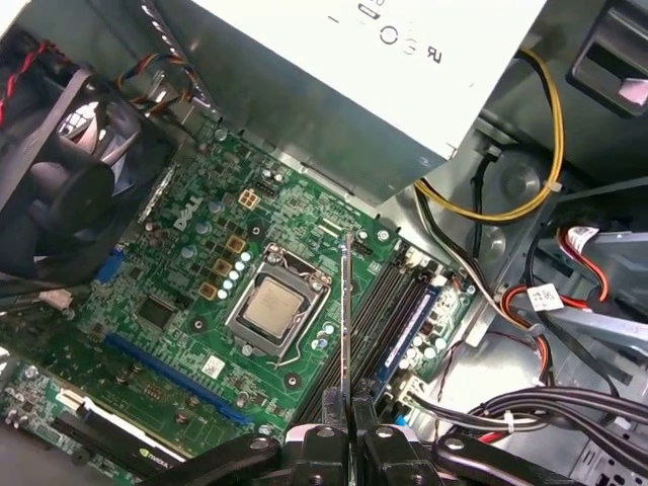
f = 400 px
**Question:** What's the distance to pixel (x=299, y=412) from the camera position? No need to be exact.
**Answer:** 27 cm.

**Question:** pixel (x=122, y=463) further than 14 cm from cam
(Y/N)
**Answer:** Y.

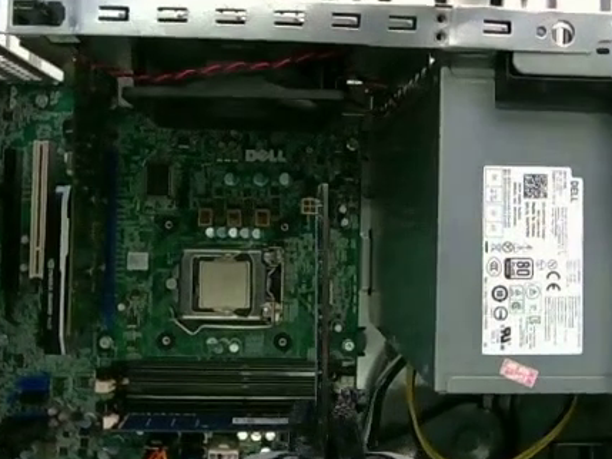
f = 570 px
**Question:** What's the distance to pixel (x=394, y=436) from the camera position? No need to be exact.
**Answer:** 39 cm.

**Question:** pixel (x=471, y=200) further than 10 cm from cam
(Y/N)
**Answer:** Y.

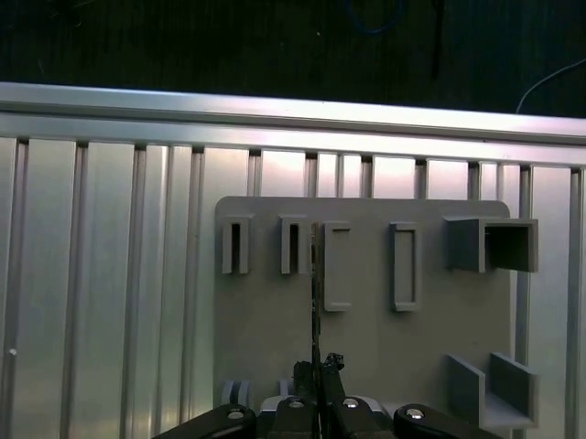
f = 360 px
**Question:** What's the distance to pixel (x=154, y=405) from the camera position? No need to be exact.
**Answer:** 24 cm.

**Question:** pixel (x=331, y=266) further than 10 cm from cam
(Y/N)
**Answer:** Y.

